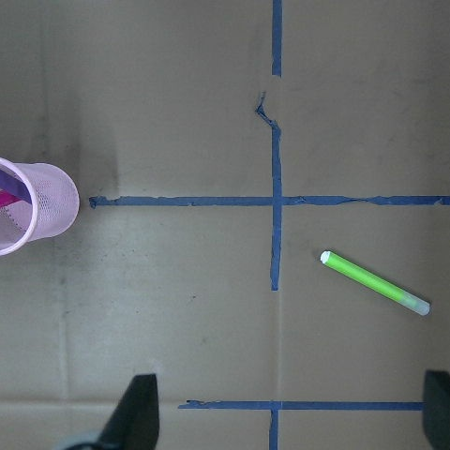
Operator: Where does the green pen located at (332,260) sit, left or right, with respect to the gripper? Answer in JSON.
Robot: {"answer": "right"}
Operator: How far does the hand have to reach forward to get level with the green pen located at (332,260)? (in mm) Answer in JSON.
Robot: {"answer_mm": 316}
